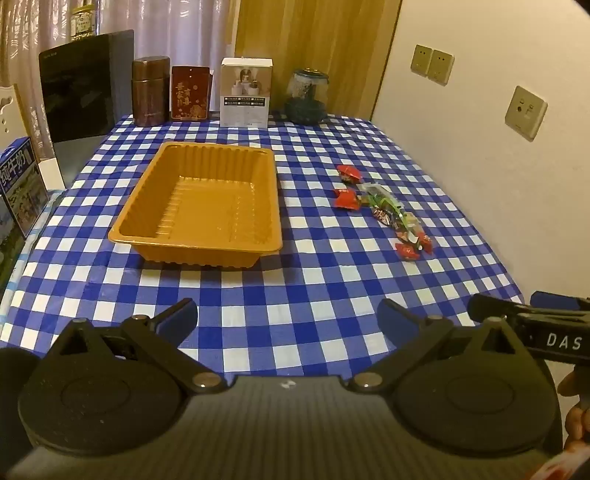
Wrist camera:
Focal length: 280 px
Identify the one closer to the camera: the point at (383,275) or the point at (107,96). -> Should be the point at (383,275).
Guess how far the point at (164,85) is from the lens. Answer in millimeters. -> It's 624 mm away.
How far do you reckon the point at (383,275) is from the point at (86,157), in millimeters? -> It's about 1080 mm.
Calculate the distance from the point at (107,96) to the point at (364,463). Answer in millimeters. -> Close to 1059 mm.
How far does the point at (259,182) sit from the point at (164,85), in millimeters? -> About 447 mm.
